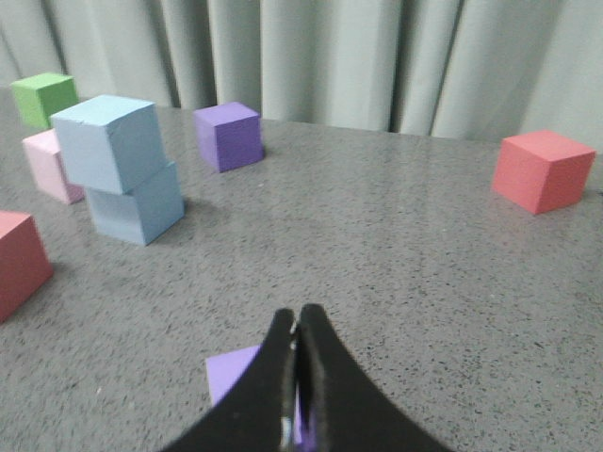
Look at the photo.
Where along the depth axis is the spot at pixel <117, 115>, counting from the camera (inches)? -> It's roughly 14.9 inches from the lens.
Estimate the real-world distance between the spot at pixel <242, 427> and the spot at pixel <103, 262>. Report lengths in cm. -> Approximately 38.6 centimeters.
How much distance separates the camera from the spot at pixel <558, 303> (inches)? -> The spot at pixel <558, 303> sits about 14.2 inches away.
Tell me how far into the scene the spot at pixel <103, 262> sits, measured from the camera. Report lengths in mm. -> 416 millimeters from the camera.
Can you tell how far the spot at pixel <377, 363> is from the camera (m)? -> About 0.315 meters from the camera.
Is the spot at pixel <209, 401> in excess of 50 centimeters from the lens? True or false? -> False.
